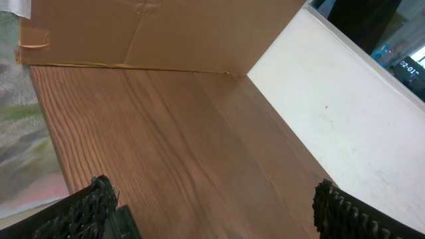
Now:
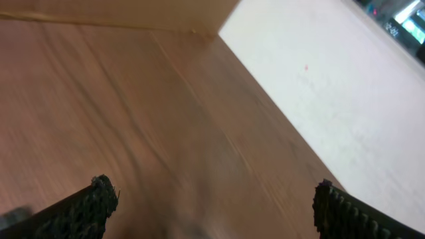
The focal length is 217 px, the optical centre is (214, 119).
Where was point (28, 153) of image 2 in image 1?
[124, 168]
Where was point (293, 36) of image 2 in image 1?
[314, 79]
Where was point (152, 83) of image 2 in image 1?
[200, 118]
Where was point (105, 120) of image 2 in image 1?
[170, 146]
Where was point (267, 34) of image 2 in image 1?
[291, 77]
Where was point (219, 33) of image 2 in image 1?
[247, 74]
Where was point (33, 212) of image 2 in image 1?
[131, 212]
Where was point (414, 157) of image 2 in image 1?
out of view
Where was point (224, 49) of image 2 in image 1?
[252, 88]
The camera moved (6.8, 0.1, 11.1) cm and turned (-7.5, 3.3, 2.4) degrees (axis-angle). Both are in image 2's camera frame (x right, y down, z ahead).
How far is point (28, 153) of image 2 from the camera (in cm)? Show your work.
In image 1: (124, 168)
Lens distortion: small
Corrected for the turn = (124, 168) rotated by (7.5, -3.3, -2.4) degrees = (113, 144)
Disparity in x = 113 - 28 = 85 px
Pixels from centre = 113 - 214 = -101 px
Depth = (focal length * move right - pixels from centre * move ahead) / disparity = (217 * 6.8 - (-101) * 11.1) / 85 = (1475.6 - (-1121.1)) / 85 = 2596.7 / 85 = 30.5 cm
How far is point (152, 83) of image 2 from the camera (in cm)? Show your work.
In image 1: (200, 118)
Lens distortion: small
Corrected for the turn = (200, 118) rotated by (7.5, -3.3, -2.4) degrees = (187, 90)
Disparity in x = 187 - 152 = 35 px
Pixels from centre = 187 - 214 = -27 px
Depth = (focal length * move right - pixels from centre * move ahead) / disparity = (217 * 6.8 - (-27) * 11.1) / 35 = (1475.6 - (-299.7)) / 35 = 1775.3 / 35 = 50.7 cm
